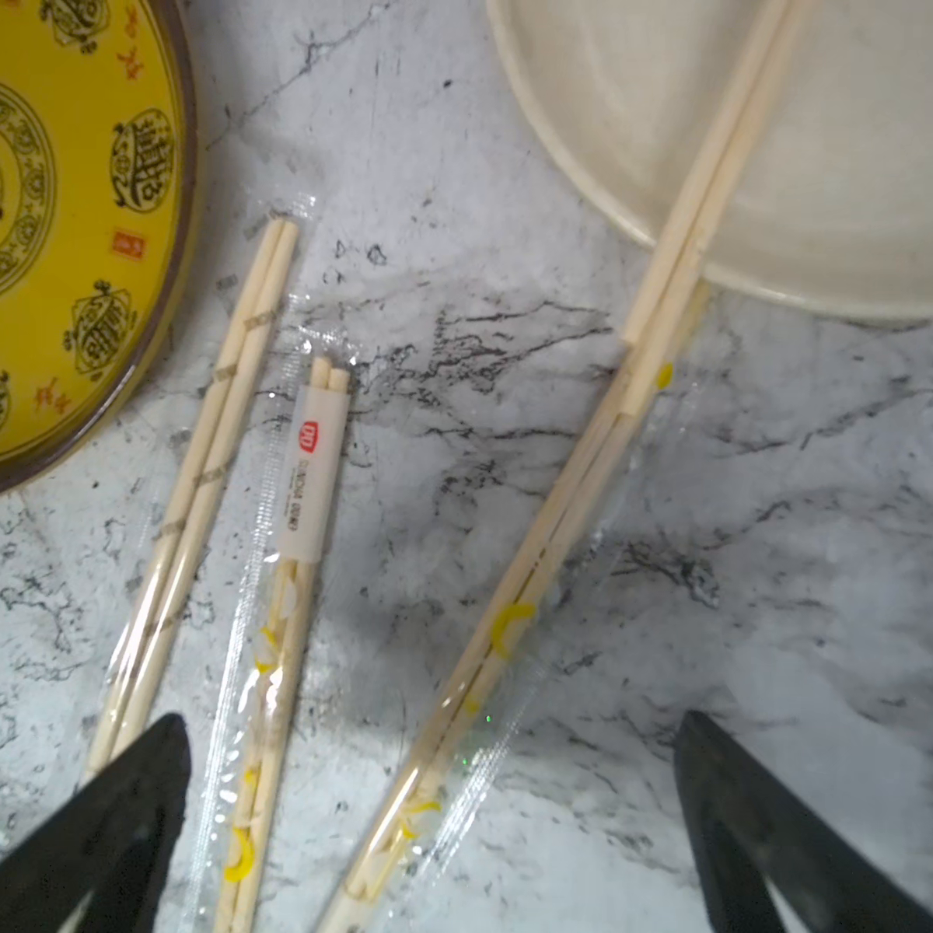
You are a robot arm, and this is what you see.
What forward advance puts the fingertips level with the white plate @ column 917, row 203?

About 52mm, forward only.

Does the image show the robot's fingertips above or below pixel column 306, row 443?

In the image, the robot's fingertips are below pixel column 306, row 443.

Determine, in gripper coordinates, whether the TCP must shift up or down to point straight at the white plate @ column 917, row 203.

The gripper should go up.

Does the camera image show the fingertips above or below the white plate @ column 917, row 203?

In the camera image, the fingertips are below the white plate @ column 917, row 203.

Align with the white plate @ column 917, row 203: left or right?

Right, judging by the image.

